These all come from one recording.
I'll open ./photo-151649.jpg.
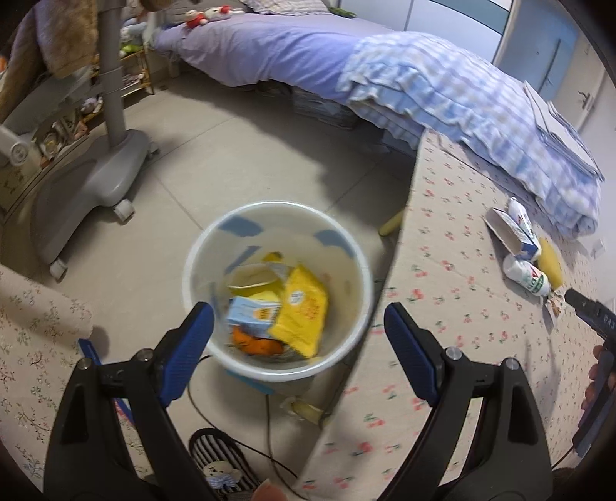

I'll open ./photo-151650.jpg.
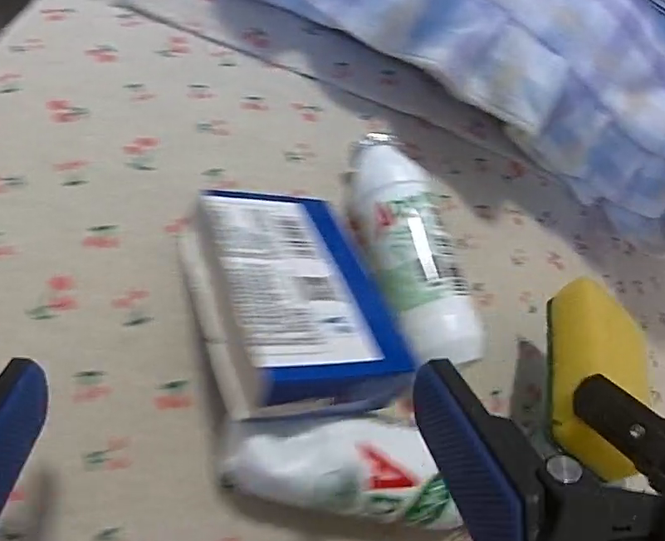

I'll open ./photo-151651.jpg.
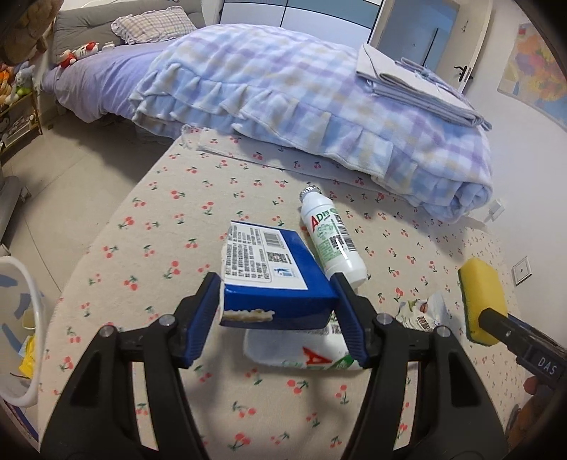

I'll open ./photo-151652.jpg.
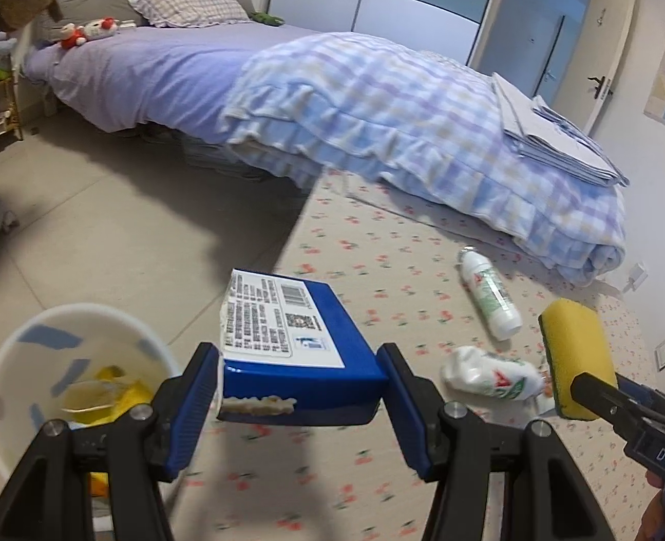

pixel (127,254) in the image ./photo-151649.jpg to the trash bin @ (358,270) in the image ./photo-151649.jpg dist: 609 mm.
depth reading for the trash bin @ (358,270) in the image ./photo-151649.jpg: 234 mm.
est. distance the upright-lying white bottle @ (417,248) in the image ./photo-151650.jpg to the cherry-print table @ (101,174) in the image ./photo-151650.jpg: 135 mm.
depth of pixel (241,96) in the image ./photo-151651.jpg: 271 mm.
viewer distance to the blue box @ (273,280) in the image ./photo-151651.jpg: 106 mm.
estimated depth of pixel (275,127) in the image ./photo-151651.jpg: 264 mm.
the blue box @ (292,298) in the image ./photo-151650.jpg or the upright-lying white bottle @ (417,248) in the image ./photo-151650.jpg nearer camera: The blue box.
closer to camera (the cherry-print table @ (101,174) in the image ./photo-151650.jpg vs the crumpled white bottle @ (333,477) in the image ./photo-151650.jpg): The crumpled white bottle.
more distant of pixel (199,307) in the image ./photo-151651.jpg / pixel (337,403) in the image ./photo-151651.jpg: Pixel (337,403) in the image ./photo-151651.jpg.
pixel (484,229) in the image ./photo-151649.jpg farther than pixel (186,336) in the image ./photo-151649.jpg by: 191 mm.
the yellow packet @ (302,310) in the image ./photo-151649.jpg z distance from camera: 272 mm.
